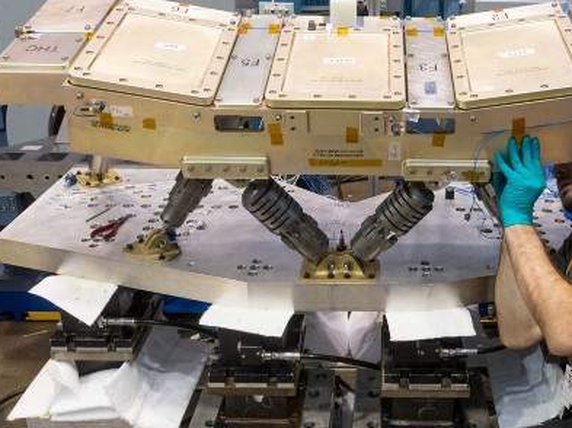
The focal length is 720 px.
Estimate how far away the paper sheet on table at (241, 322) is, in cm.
161.2
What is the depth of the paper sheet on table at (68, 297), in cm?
170.1
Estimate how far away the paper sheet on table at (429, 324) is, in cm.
160.6
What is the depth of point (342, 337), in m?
2.12
